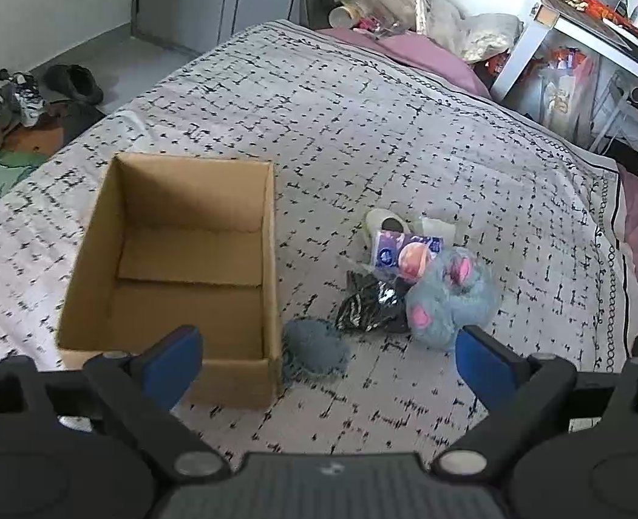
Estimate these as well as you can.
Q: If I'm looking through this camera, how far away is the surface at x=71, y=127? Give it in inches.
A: ~44.1 inches.
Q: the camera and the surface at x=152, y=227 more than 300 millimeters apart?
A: Yes.
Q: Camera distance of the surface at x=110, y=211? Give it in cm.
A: ~37.6 centimeters.
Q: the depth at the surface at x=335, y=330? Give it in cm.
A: ~40.1 centimeters.
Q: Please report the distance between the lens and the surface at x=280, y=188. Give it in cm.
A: ~52.0 centimeters.
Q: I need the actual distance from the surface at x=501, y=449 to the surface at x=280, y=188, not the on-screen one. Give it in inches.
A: ~18.7 inches.
